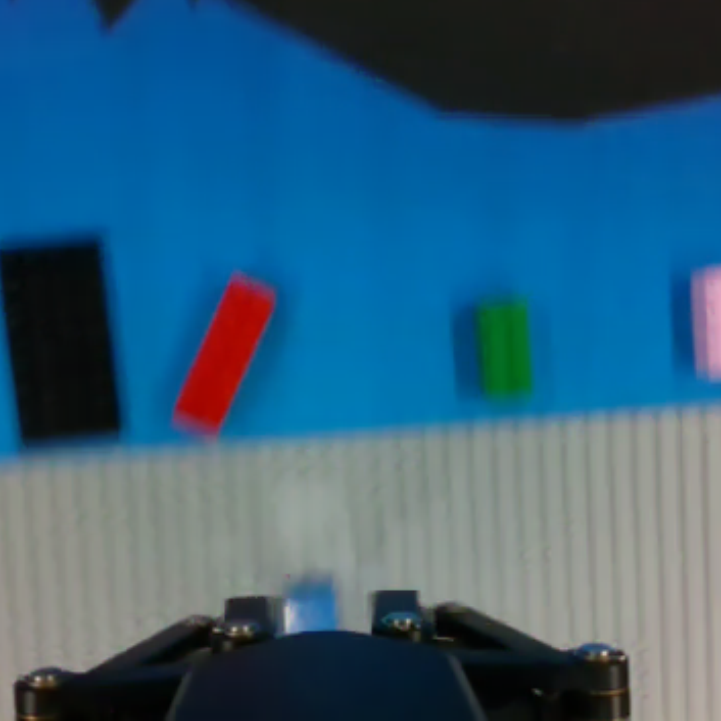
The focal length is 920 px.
[request] In image pixels, stepping by dx = x of the pink block near <719, 282> minus x of the red block near <244, 313> moves you which way, right or left?
[reply] right
[request] Explaining to a person looking back at the camera: is the red block near <244, 313> on their right or left relative to the pink block near <719, 282>?
[reply] right
